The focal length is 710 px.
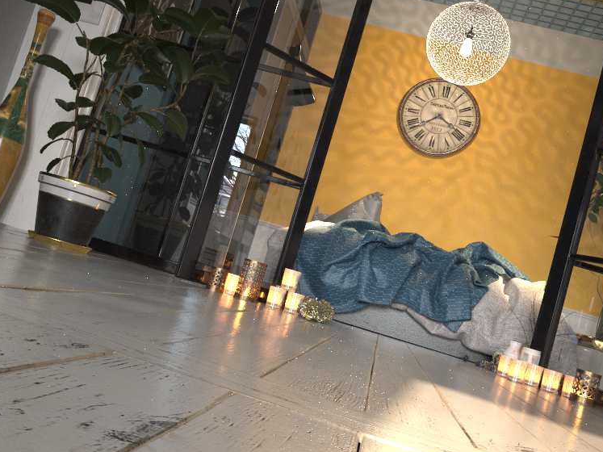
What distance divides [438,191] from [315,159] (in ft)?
9.36

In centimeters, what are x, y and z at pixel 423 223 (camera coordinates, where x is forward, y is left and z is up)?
(633, -108, 2)

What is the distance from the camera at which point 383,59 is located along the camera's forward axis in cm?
654

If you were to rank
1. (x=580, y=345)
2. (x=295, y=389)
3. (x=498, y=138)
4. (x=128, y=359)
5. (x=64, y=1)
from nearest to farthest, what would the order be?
(x=128, y=359), (x=295, y=389), (x=64, y=1), (x=580, y=345), (x=498, y=138)

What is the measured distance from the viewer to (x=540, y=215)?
623cm

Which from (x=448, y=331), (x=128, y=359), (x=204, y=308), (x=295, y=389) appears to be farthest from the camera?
(x=448, y=331)

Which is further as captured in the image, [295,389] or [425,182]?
[425,182]

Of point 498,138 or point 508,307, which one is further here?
point 498,138

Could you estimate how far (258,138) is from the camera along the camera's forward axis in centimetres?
352

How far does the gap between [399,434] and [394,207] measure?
5540mm

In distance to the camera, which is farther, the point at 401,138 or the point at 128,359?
the point at 401,138

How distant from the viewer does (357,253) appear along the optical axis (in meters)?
4.13

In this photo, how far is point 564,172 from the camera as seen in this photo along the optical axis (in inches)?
246

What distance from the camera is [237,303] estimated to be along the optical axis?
2810 mm

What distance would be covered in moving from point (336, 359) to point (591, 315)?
2111mm

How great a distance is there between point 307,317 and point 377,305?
1.04m

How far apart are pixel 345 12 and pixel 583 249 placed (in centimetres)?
171

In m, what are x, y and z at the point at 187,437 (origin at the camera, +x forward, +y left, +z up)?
(0.59, 0.09, -0.17)

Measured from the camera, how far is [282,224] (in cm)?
367

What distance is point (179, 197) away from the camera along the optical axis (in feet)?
12.6

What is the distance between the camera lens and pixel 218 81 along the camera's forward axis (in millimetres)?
3710

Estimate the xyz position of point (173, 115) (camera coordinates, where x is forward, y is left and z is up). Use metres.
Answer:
(3.40, 0.61, 0.53)

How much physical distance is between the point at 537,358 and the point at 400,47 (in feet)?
12.7
